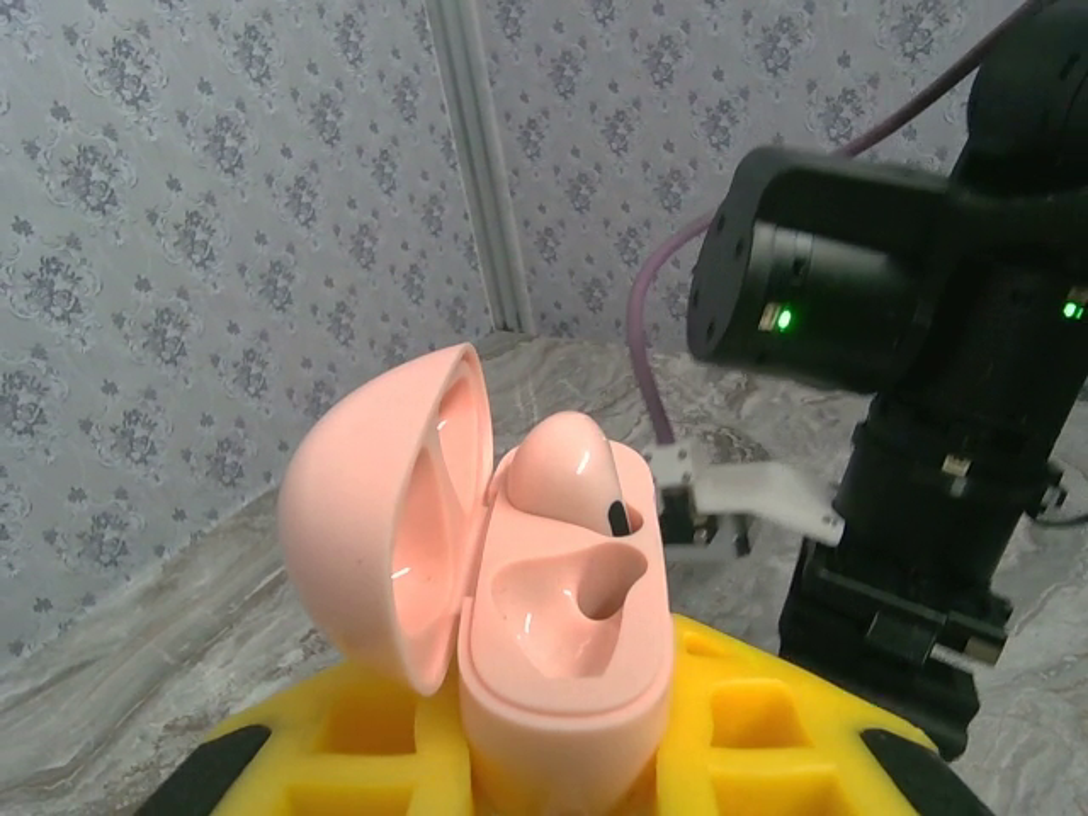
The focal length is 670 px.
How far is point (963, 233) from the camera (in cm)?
19.0
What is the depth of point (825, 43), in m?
0.589
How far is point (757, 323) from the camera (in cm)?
19.6
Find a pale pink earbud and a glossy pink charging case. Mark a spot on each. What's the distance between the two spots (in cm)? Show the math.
Pale pink earbud: pixel (561, 475), depth ≈ 7.8 cm
Glossy pink charging case: pixel (413, 556), depth ≈ 6.6 cm
Difference across the image ≈ 1.6 cm
Depth difference = 7.8 - 6.6 = 1.2 cm
Total distance = √(difference across the image² + depth difference²) = √(1.6² + 1.2²) = 2.0 cm
